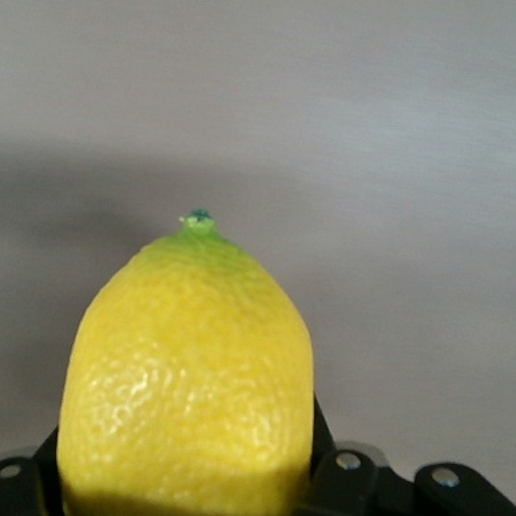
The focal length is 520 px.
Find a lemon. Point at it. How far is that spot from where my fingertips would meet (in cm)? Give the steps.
Where the fingertips would meet: at (197, 409), depth ≈ 16.4 cm
Lemon: at (185, 443), depth ≈ 9.6 cm
Ahead = object depth - fingertip depth = 9.6 - 16.4 = -6.8 cm
Right of the fingertips ≈ 0.2 cm
Down from the fingertips ≈ -1.9 cm
Distance = √(ahead² + right² + down²) = √((-6.8)² + 0.2² + (-1.9)²) = 7.1 cm
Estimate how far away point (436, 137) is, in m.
0.214
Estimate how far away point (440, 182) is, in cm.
21.6
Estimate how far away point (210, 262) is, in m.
0.115
